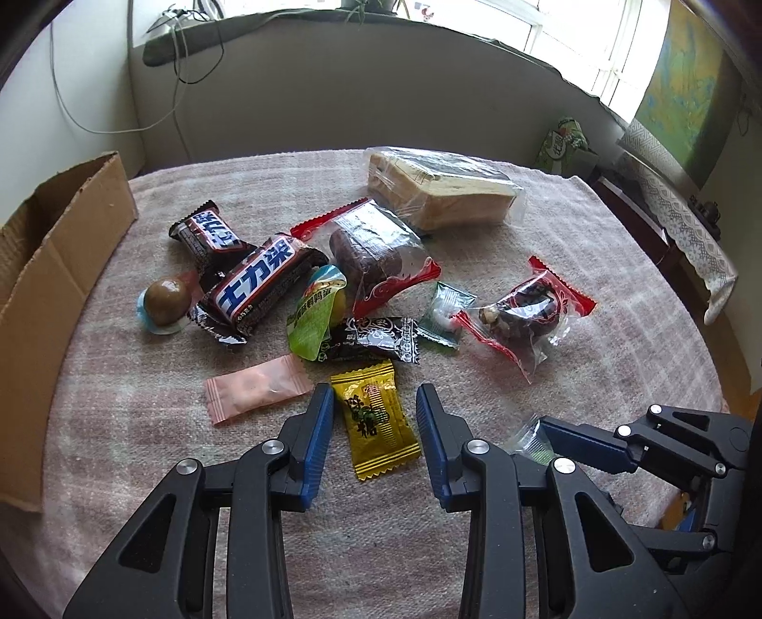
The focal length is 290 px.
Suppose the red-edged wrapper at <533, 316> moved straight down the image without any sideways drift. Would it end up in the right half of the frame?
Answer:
yes
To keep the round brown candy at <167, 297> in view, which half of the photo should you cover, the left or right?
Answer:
right
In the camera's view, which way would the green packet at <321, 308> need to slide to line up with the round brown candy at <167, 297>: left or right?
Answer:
left
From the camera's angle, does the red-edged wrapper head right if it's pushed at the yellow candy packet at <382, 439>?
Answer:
no
